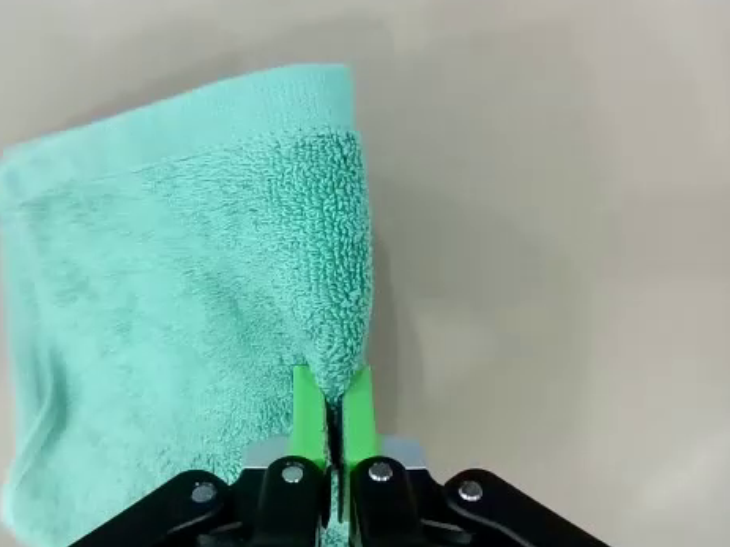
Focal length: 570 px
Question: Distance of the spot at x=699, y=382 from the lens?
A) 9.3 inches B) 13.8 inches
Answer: A

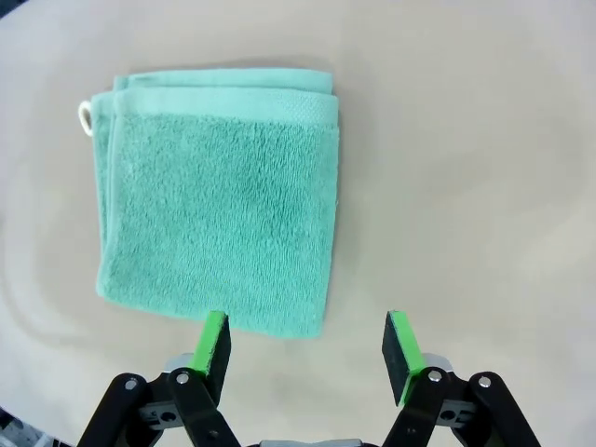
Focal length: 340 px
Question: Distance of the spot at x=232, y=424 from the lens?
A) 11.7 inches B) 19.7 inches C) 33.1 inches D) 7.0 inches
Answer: A

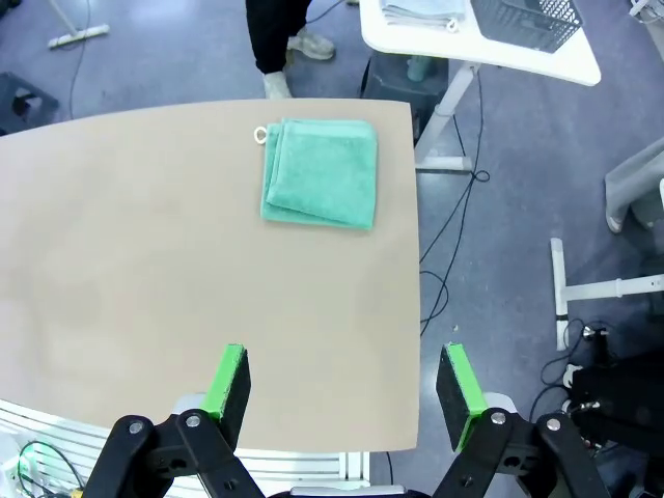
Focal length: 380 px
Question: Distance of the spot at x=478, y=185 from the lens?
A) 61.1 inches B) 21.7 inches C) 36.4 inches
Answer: A

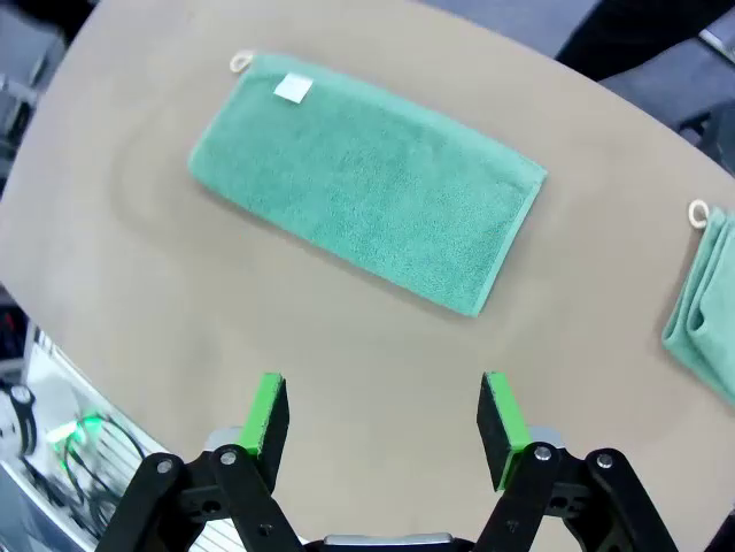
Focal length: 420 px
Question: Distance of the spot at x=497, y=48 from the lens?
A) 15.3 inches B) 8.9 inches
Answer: A

